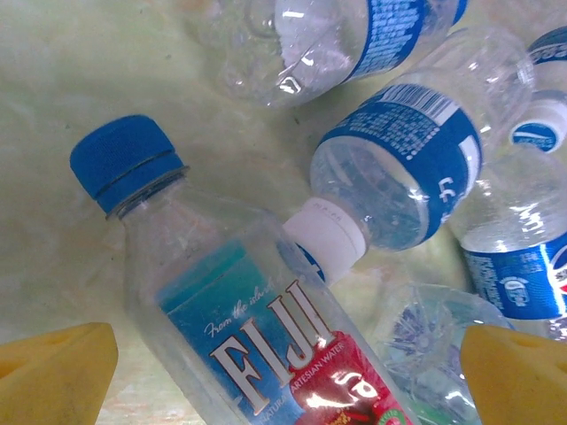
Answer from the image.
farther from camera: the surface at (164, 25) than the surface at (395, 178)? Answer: Yes
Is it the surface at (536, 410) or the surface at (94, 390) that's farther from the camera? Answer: The surface at (94, 390) is farther.
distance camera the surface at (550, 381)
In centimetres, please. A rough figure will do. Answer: I'd estimate 6 centimetres.
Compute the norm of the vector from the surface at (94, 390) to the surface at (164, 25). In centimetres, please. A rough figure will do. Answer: Close to 15 centimetres.
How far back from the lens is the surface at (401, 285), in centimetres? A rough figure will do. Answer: 20 centimetres from the camera.
